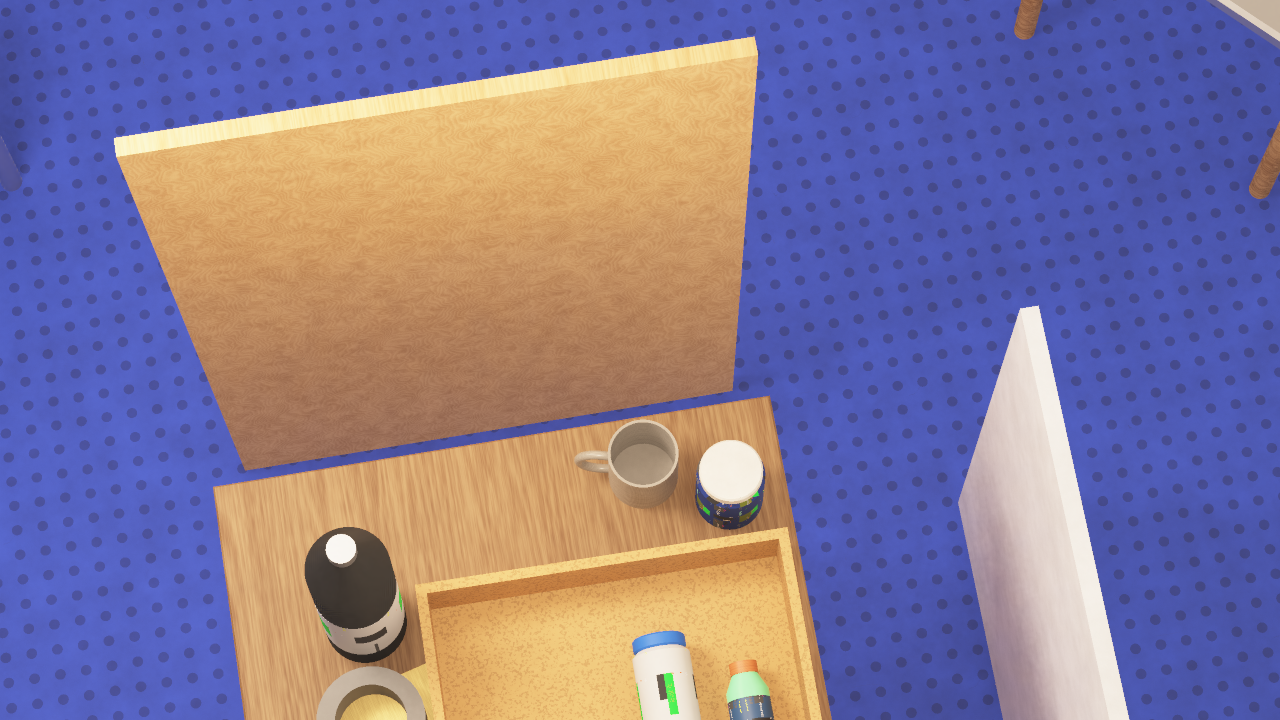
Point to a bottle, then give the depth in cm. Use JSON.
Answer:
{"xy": [356, 594], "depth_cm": 337.8}

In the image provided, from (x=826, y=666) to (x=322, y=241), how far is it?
1.009 meters

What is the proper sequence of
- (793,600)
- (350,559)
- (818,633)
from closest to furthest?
(350,559), (793,600), (818,633)

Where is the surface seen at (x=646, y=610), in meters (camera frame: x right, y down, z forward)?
(0.007, 0.270, 3.627)

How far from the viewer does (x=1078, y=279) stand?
441.9 centimetres

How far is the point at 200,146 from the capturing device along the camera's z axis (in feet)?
10.850

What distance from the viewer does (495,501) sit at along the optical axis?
3.669 meters

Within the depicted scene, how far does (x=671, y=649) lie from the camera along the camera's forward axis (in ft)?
11.656

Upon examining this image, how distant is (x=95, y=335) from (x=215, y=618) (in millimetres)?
417

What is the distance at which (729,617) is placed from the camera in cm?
362.5

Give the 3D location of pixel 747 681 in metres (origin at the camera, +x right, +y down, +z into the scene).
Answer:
(0.114, 0.340, 3.559)

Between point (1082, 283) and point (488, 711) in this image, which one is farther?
point (1082, 283)

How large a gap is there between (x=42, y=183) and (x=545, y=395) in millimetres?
758

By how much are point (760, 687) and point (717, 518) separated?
0.191 m

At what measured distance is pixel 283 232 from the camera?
3565 mm

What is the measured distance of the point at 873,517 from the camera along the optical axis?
4319mm

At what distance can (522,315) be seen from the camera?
395.0 cm

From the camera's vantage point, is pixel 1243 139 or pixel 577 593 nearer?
pixel 577 593
